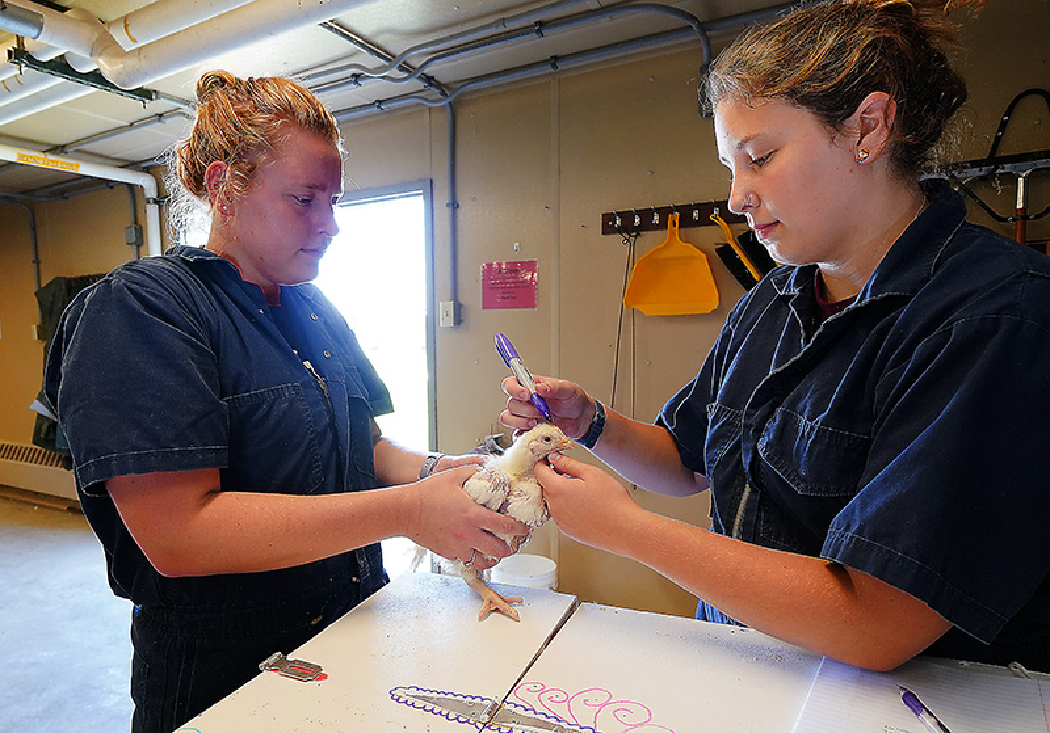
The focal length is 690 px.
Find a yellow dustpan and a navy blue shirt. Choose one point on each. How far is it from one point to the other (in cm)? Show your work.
Yellow dustpan: at (672, 278), depth ≈ 209.5 cm
Navy blue shirt: at (215, 412), depth ≈ 93.5 cm
Difference across the image ≈ 93.0 cm
Depth difference = 209.5 - 93.5 = 116.0 cm
Distance = √(difference across the image² + depth difference²) = √(93.0² + 116.0²) = 148.7 cm
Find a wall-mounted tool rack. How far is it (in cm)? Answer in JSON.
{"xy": [662, 214], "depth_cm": 209.5}
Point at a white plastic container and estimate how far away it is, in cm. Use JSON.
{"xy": [526, 572], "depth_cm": 223.5}
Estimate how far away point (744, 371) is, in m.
1.089
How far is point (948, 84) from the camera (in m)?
0.946
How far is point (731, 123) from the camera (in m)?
0.970
